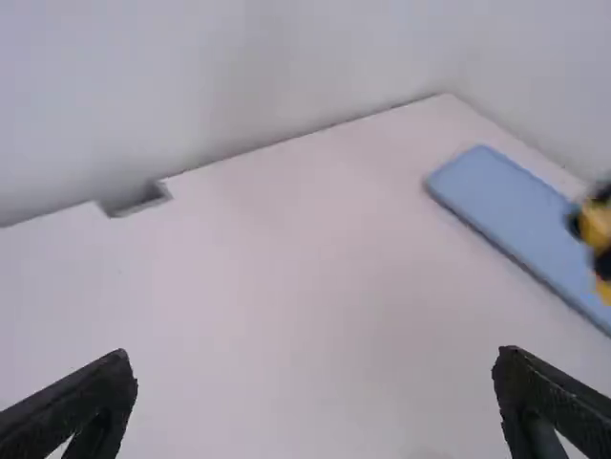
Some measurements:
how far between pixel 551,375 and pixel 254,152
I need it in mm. I get 457 mm.
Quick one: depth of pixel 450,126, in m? Close to 0.764 m.
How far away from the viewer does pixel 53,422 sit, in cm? That's 6.6 cm.
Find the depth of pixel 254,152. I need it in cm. Somewhere near 49.3 cm.
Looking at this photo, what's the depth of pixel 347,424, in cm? I'd estimate 29.0 cm.
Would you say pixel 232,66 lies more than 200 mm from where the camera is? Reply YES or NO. YES
